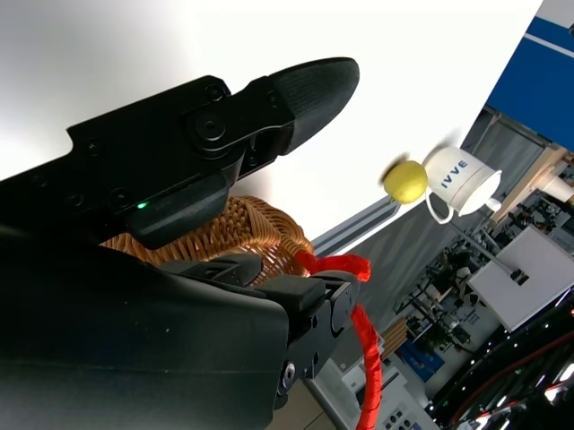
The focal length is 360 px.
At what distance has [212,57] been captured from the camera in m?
0.228

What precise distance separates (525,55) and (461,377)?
4.091 meters

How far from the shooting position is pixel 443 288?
408.5cm

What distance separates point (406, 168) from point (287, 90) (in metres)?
0.463

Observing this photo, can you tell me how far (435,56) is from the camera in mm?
379

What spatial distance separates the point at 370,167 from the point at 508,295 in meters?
1.245

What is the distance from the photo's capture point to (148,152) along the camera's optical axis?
0.236 feet

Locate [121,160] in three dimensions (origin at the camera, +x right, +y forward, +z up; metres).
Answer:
(-0.033, 0.070, 0.011)

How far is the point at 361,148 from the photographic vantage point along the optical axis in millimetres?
429

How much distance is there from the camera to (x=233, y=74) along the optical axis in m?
0.249

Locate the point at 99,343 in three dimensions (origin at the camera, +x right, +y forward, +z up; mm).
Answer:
(-29, 54, -19)

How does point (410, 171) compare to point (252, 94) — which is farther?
point (410, 171)

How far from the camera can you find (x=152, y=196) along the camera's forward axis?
0.072 m

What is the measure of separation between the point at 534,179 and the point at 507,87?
13.12 inches

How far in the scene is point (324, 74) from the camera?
0.092 metres

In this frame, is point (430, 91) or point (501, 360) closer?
point (430, 91)

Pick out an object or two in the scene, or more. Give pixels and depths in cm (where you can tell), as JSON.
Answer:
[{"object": "woven basket", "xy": [237, 224]}, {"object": "red handle", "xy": [371, 356]}, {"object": "white lidded mug", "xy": [458, 184], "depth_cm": 55.5}, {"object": "yellow-green apple", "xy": [406, 180], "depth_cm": 51.4}]

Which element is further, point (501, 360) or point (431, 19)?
point (501, 360)
